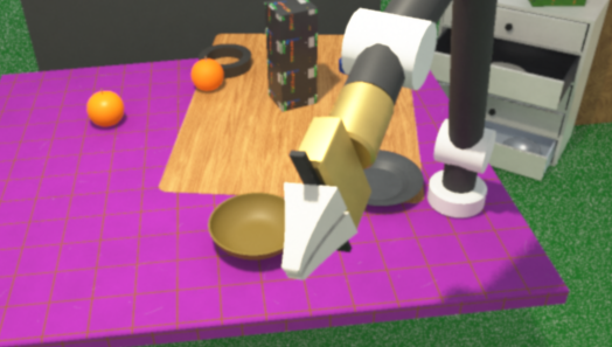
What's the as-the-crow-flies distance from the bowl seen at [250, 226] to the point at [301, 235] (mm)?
508 millimetres

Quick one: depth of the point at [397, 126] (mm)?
1214 millimetres

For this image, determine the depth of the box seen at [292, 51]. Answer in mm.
1189 millimetres

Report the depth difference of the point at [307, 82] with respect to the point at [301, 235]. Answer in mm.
745 millimetres

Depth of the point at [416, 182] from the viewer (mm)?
1061 millimetres

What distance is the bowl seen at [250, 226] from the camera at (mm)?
996 millimetres

